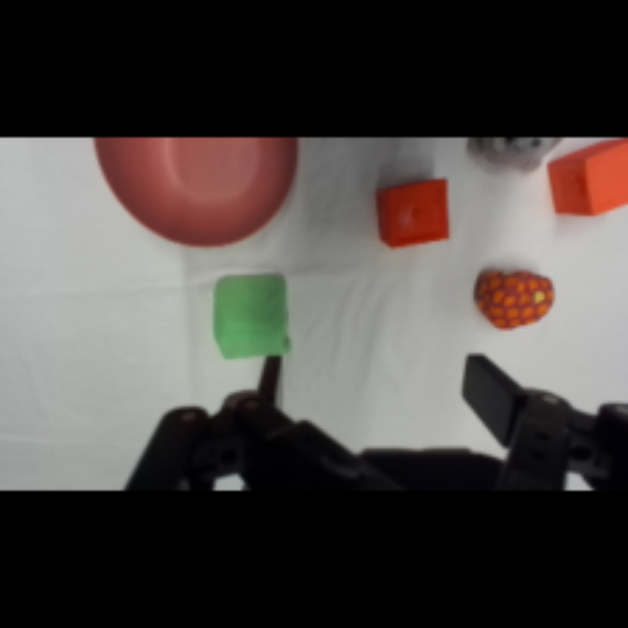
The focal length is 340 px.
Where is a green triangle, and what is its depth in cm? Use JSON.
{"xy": [250, 315], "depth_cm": 36.1}
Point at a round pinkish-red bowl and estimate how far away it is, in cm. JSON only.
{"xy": [197, 186], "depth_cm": 35.5}
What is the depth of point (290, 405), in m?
0.44
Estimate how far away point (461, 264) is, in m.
0.39
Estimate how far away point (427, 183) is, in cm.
31.2
